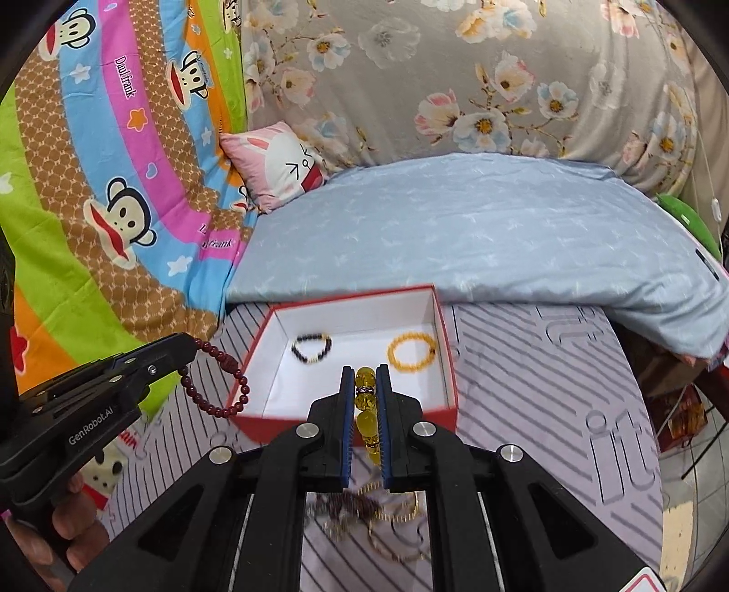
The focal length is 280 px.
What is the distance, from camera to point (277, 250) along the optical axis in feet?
2.04

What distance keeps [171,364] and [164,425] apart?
31.1 cm

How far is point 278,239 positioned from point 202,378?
0.40 meters

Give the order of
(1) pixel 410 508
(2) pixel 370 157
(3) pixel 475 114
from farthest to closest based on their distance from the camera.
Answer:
(2) pixel 370 157 > (3) pixel 475 114 > (1) pixel 410 508

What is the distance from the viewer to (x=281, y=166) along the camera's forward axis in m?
0.89

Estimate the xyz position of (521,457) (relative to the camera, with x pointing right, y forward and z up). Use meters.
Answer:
(0.040, 0.057, -0.039)

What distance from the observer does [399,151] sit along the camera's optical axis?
1.00 metres

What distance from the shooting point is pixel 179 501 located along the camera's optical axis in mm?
42

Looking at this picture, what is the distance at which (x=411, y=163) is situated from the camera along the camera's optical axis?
0.98m

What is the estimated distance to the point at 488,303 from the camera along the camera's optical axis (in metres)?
0.39

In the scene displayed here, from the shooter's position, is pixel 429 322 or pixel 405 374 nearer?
pixel 405 374

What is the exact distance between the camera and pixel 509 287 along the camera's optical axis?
36.9 centimetres

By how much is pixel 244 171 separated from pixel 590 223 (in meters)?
1.05

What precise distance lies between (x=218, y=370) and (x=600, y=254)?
69.6 cm

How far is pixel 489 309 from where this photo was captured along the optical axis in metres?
0.38

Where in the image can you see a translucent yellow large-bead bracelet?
(366, 405)

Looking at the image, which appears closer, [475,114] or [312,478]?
[312,478]

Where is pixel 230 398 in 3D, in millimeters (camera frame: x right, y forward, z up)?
(-145, 267, -98)
